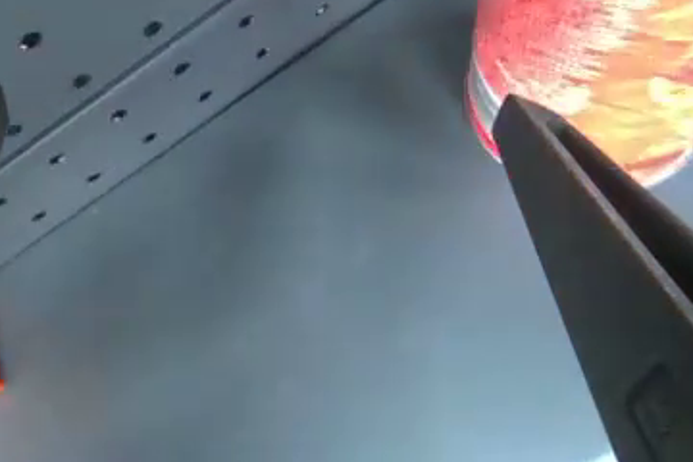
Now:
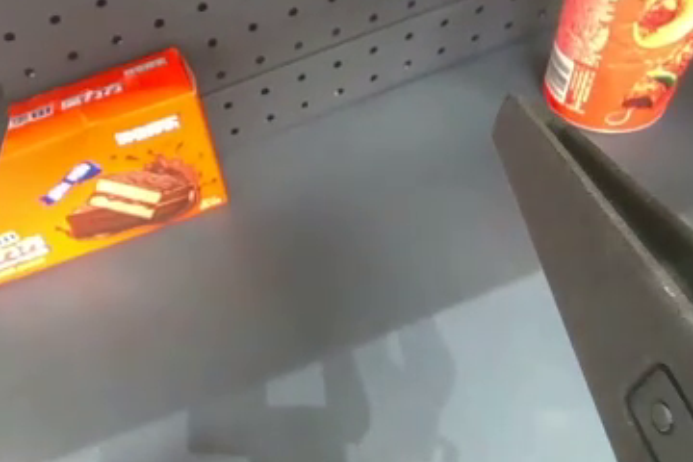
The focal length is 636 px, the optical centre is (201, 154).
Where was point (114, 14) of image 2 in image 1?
out of view
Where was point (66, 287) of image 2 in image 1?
out of view
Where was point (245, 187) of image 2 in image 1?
[28, 347]
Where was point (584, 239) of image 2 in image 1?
on the gripper
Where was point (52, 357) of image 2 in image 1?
out of view
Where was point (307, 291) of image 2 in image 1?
out of view
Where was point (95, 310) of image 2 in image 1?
out of view
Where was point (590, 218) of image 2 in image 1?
on the gripper
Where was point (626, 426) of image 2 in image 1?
on the gripper
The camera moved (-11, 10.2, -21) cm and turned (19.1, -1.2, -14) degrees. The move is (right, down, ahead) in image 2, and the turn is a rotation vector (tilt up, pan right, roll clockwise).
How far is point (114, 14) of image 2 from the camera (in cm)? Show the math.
Match in image 1: out of view, so can't triangulate
Depth by eye ≈ 33.5 cm
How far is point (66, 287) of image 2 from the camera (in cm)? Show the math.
Match in image 1: out of view, so can't triangulate
Depth by eye ≈ 38.1 cm
